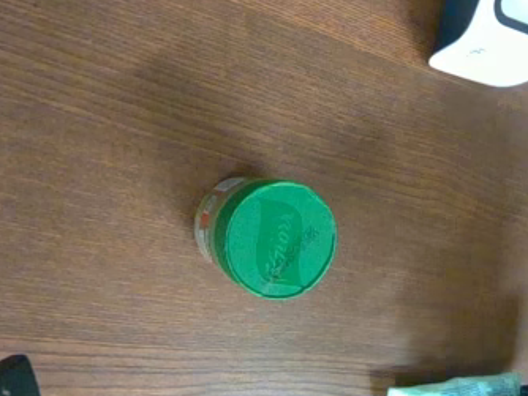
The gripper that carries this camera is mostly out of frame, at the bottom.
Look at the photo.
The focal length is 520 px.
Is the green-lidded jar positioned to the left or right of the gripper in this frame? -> From what I can see, left.
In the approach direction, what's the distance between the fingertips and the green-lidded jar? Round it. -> Approximately 17 centimetres.
